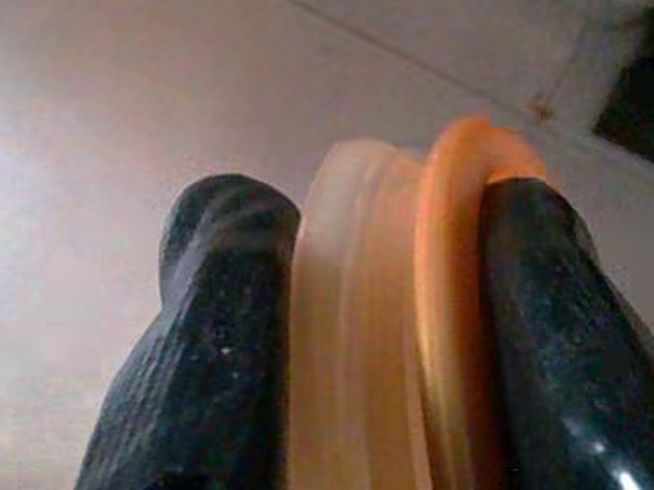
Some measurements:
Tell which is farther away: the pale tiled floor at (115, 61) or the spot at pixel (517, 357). the pale tiled floor at (115, 61)
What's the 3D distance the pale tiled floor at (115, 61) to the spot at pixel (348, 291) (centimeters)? approximately 65.5 cm
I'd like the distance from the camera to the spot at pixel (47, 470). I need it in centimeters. approximately 71.3 cm
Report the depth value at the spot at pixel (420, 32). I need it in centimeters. approximately 64.2 cm
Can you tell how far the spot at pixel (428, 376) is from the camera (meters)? approximately 0.072 m
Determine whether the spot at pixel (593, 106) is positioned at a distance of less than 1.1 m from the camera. yes
